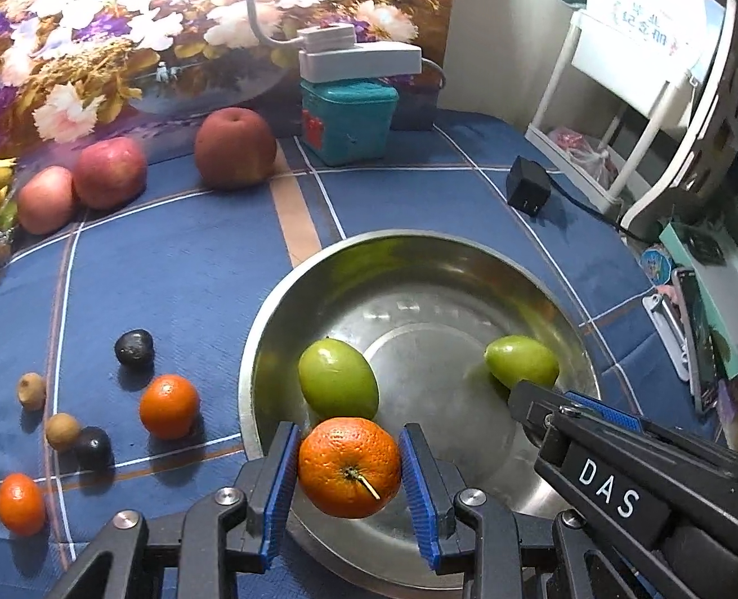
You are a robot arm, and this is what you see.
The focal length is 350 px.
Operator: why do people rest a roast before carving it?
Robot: so it keeps its juices
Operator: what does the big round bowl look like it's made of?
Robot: shiny metal
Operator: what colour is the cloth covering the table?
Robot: it's blue with some white and brownish stripes.
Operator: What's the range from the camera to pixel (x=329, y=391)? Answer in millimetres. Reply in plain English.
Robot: In camera coordinates, pixel (x=329, y=391) has a depth of 168 millimeters.
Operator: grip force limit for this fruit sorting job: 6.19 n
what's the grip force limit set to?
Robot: 6.19 n
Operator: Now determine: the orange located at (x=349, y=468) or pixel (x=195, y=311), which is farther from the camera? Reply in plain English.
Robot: Checking the orange located at (x=349, y=468) against pixel (x=195, y=311), the farther from the camera turns out to be pixel (x=195, y=311).
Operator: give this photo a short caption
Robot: gripper holding fruit over a bowl
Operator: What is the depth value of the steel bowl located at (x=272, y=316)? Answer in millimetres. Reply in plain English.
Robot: The z-distance from the camera to the steel bowl located at (x=272, y=316) is 188 millimeters.
